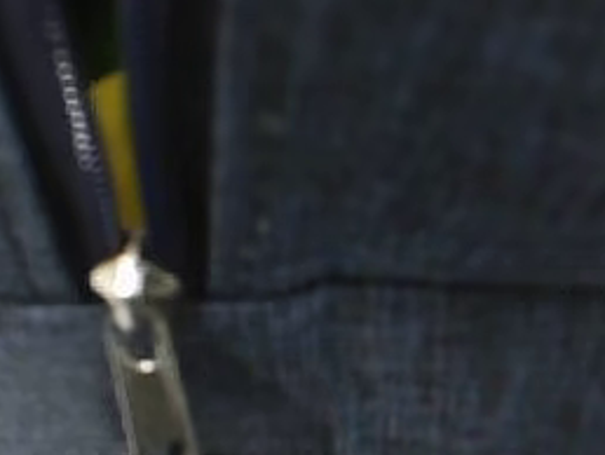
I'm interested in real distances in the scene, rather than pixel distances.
Please give distance of pixel (x=24, y=367) from pixel (x=48, y=214).

Roughly 2.2 centimetres

Does the gap between the lens and pixel (x=12, y=184) exceed 14 centimetres?

No

Find the real distance, not the image one, between pixel (x=12, y=184) and pixel (x=245, y=317).

Roughly 2.3 centimetres

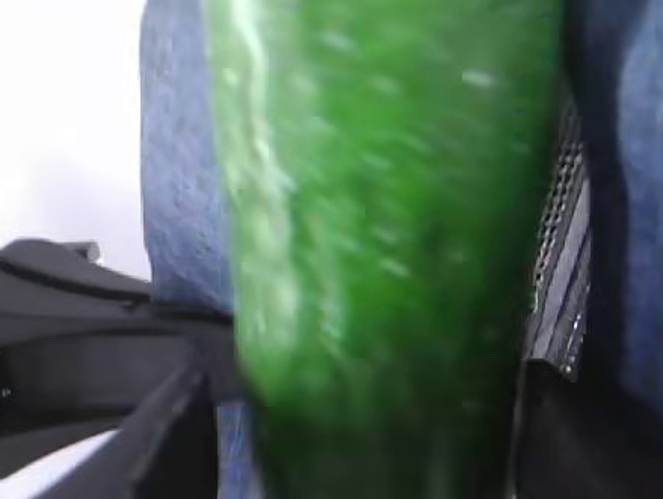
Please give distance of pixel (x=633, y=307) from pixel (x=410, y=366).

Roughly 3.0 centimetres

Does the gap between the lens and pixel (x=65, y=496) exceed 4 centimetres?

Yes

Find the real distance, not the image one, between pixel (x=65, y=496) and pixel (x=92, y=29).

Roughly 53.8 centimetres

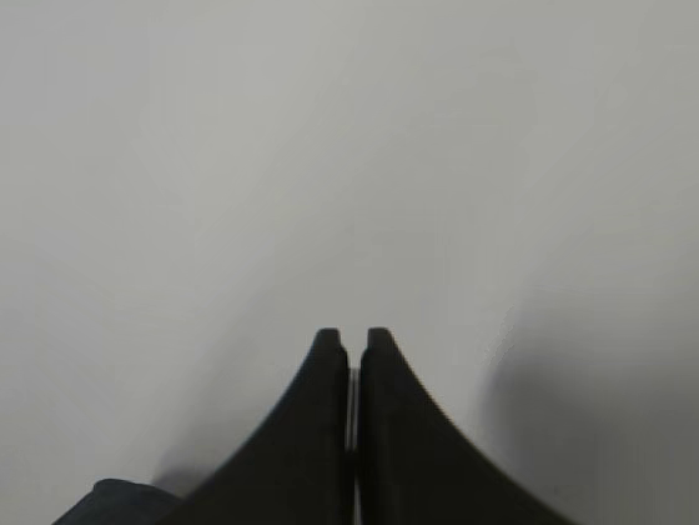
Please give distance of pixel (x=602, y=288) from pixel (x=398, y=270).

Roughly 7.2 centimetres

Does the gap between the lens and pixel (x=602, y=288) exceed 34 centimetres?

No

Find the real distance, not the image one, between pixel (x=60, y=100) and pixel (x=94, y=8).

Roughly 5.4 centimetres

